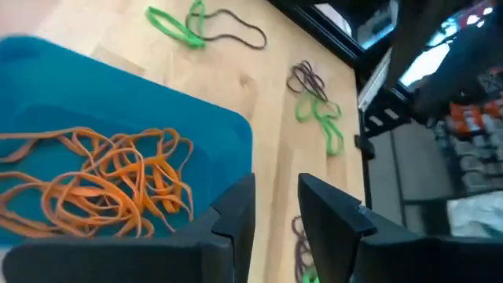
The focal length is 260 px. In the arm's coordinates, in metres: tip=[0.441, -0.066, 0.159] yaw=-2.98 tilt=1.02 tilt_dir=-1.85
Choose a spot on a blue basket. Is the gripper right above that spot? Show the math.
Blue basket: pixel (65, 91)
Spot straight below the gripper: (163, 241)
Offset right in the image ≈ -0.105 m
Offset up in the image ≈ 0.098 m
Image right, in the arm's axes = (cos(yaw), sin(yaw)) = (cos(-2.98), sin(-2.98)) = (-0.987, -0.161)
Image up, in the arm's axes = (-sin(yaw), cos(yaw)) = (0.161, -0.987)
Move = offset right · image right + offset up · image up = -0.105 · (-0.987, -0.161) + 0.098 · (0.161, -0.987) = (0.119, -0.080) m
Target = tip + move = (0.441, -0.066) + (0.119, -0.080) = (0.560, -0.146) m
Length of the move = √(0.119² + (-0.080)²) = 0.143 m
Lined up (within 0.02 m)? 0.143 ≥ 0.02, so no
